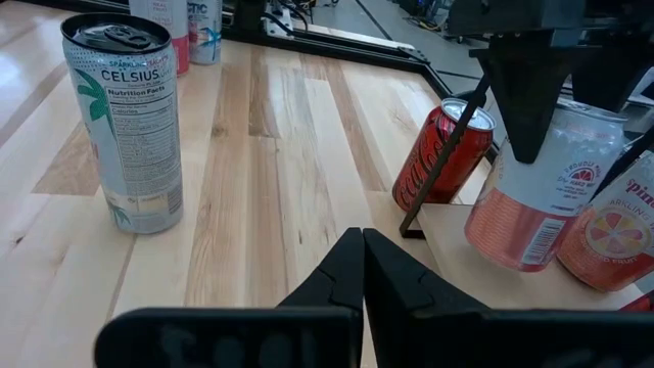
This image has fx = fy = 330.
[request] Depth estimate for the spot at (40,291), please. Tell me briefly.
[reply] Somewhere near 0.223 m.
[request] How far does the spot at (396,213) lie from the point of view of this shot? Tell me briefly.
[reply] The depth is 0.372 m.
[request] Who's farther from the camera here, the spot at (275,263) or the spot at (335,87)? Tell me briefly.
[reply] The spot at (335,87) is more distant.
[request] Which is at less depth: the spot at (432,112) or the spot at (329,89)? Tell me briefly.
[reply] The spot at (432,112) is closer.
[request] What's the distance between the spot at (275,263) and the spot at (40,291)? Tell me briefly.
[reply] Straight line: 0.163 m.
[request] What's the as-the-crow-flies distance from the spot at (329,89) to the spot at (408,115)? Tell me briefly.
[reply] About 0.139 m.
